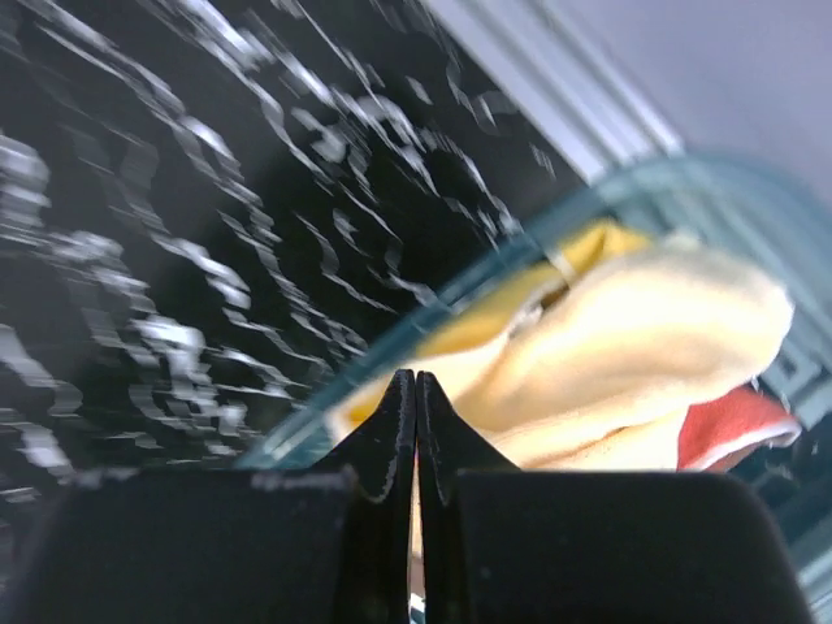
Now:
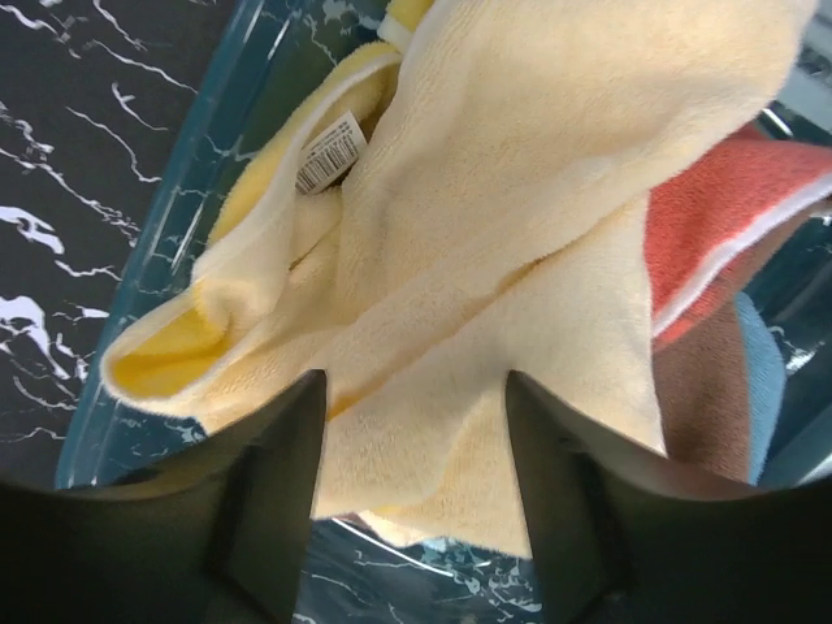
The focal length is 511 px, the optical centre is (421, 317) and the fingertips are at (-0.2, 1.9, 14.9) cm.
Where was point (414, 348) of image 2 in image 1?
[545, 457]
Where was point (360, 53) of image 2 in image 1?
[545, 272]
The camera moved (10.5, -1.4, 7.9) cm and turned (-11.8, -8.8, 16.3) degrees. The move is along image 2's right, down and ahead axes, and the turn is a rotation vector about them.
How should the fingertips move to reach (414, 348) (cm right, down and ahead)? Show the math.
Same point in image 1: (545, 457)
Lens distortion: small
With the camera's turn undone = (545, 457) rotated by (11.8, 8.8, -16.3) degrees = (648, 302)
Disparity in x = 648 - 414 = 234 px
Pixels from centre = 648 - 421 = 227 px
Depth = (focal length × move right - pixels from centre × move ahead) / disparity = (511 × 10.5 - 227 × 7.9) / 234 = (5365.5 - 1793.3) / 234 = 3572.2 / 234 = 15.3 cm
Right of the camera = (x - centre x) × depth / focal length = (414 - 421) × 15.3 / 511 = -0.2 cm
Down from the camera = (y - centre y) × depth / focal length = (348 - 317) × 15.3 / 511 = 0.9 cm
From the fingertips = (right, down, depth) - fingertips = (-0.2, 0.9, 15.3) - (-0.2, 1.9, 14.9) = (0.0, -1.0, 0.4) cm
If I closed now, would that point be between the fingertips? maybe
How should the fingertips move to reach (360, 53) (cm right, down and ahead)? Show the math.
Same point in image 1: (545, 272)
Lens distortion: small
With the camera's turn undone = (545, 272) rotated by (11.8, 8.8, -16.3) degrees = (604, 110)
Disparity in x = 604 - 360 = 244 px
Pixels from centre = 604 - 421 = 183 px
Depth = (focal length × move right - pixels from centre × move ahead) / disparity = (511 × 10.5 - 183 × 7.9) / 244 = (5365.5 - 1445.7) / 244 = 3919.8 / 244 = 16.1 cm
Right of the camera = (x - centre x) × depth / focal length = (360 - 421) × 16.1 / 511 = -1.9 cm
Down from the camera = (y - centre y) × depth / focal length = (53 - 317) × 16.1 / 511 = -8.3 cm
From the fingertips = (right, down, depth) - fingertips = (-1.9, -8.3, 16.1) - (-0.2, 1.9, 14.9) = (-1.7, -10.2, 1.2) cm
If I closed now, would that point be between the fingertips? no
